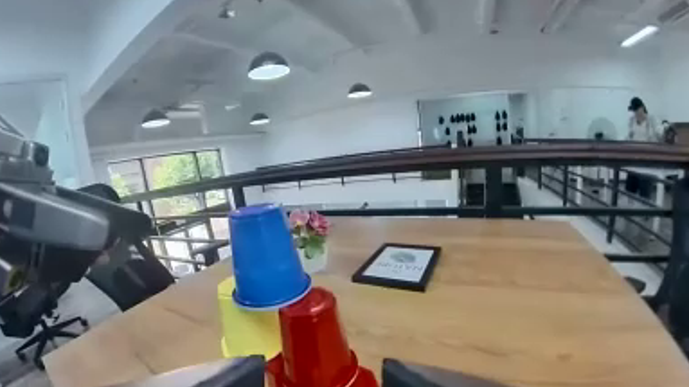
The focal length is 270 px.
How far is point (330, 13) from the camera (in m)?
3.773
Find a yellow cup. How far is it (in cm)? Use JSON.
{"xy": [249, 333], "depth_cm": 25.3}
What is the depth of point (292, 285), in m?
0.222
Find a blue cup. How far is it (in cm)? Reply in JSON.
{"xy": [272, 279], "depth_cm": 21.5}
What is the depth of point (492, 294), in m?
0.432
